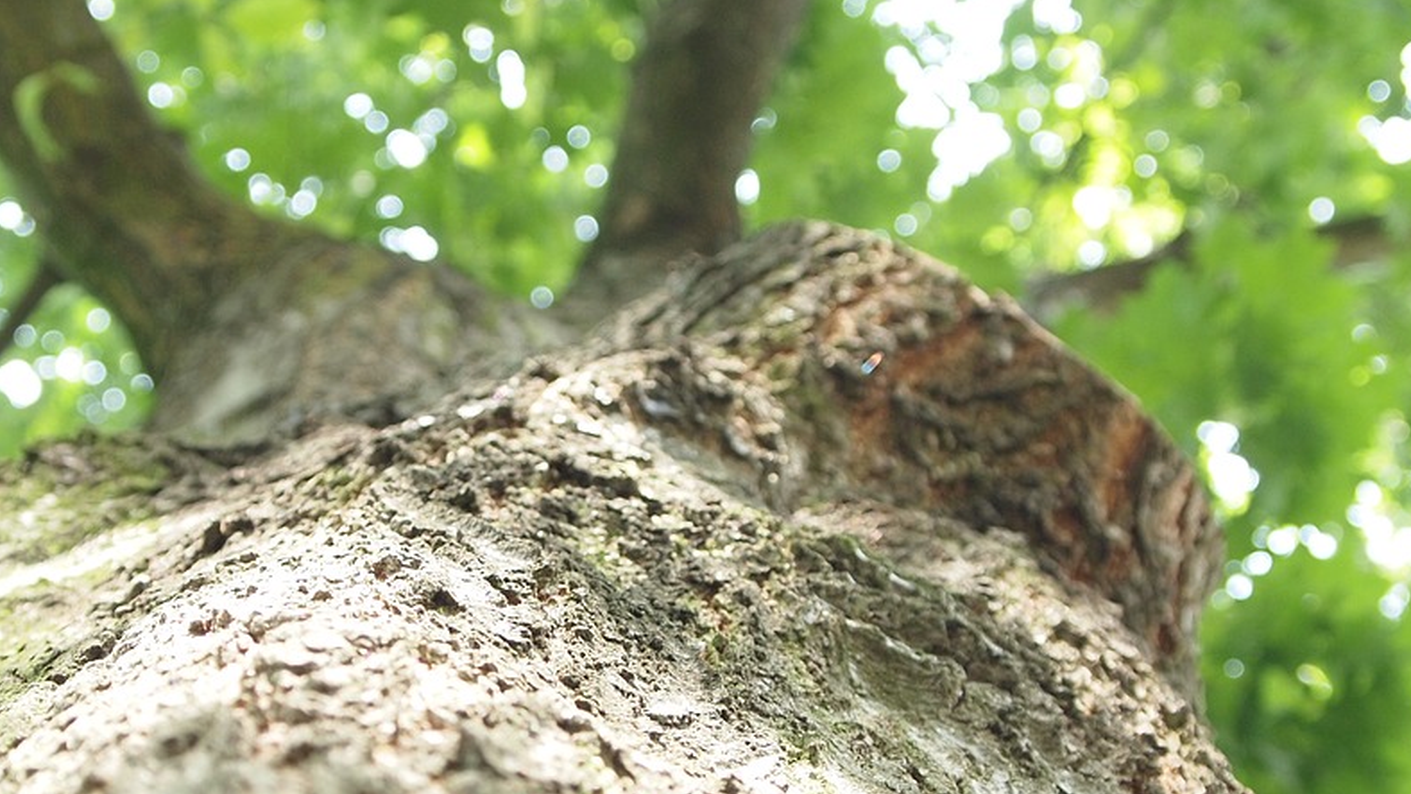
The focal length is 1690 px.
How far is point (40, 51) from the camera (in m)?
0.888
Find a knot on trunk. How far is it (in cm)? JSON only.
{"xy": [933, 413], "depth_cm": 60.1}
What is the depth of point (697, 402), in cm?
54.4
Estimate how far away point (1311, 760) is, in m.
0.898
